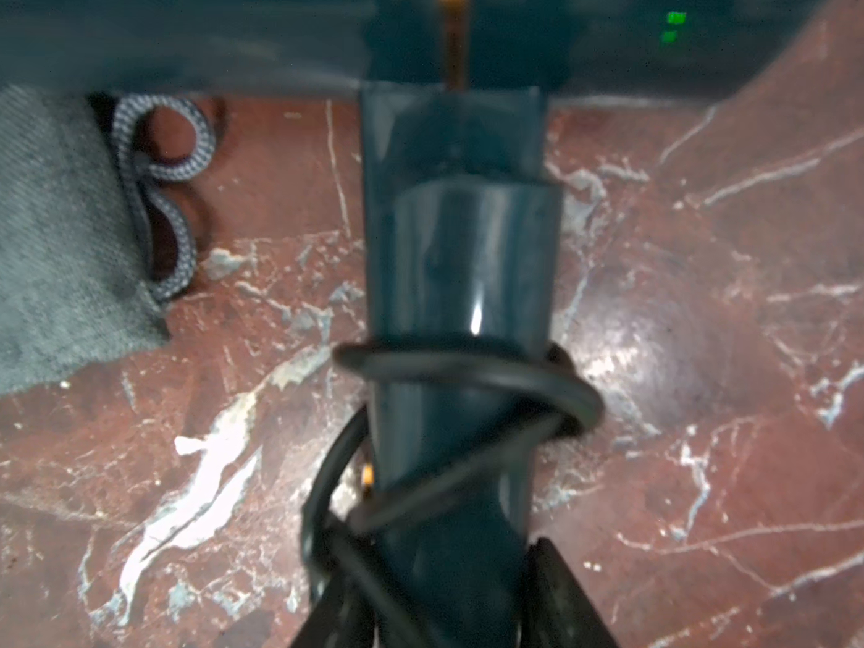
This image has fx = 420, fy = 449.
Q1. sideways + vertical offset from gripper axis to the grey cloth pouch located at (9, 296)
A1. Left by 101 millimeters, up by 51 millimeters

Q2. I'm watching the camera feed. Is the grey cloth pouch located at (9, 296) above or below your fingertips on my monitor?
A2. Above

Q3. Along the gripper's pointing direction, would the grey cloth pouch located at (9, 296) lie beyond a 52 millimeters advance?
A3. Nope

